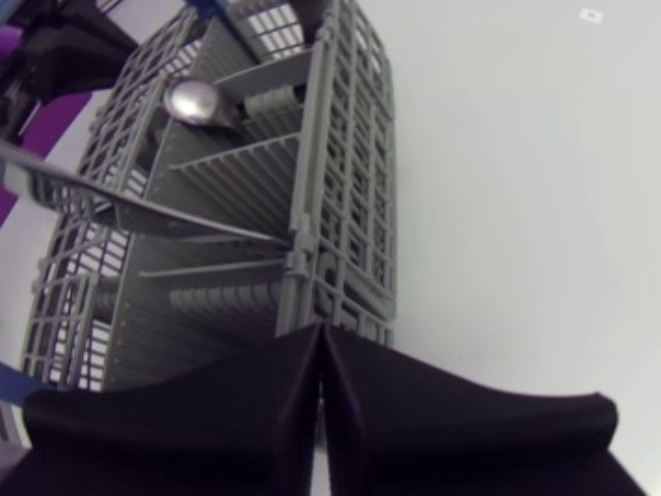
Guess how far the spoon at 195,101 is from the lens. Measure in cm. I'd estimate 20.1 centimetres.
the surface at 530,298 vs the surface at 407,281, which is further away Probably the surface at 407,281.
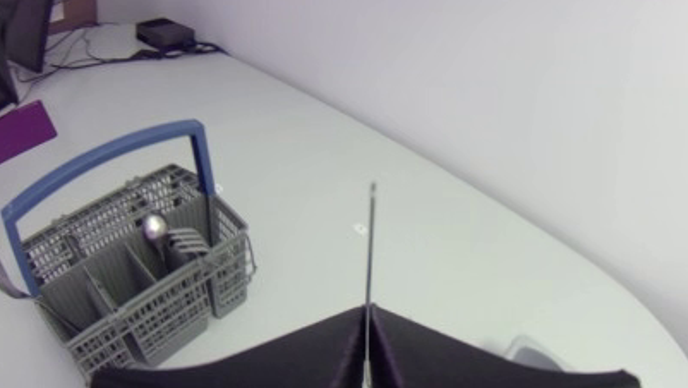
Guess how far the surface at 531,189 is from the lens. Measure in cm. I'd estimate 66.3 centimetres.
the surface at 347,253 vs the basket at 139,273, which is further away Probably the surface at 347,253.
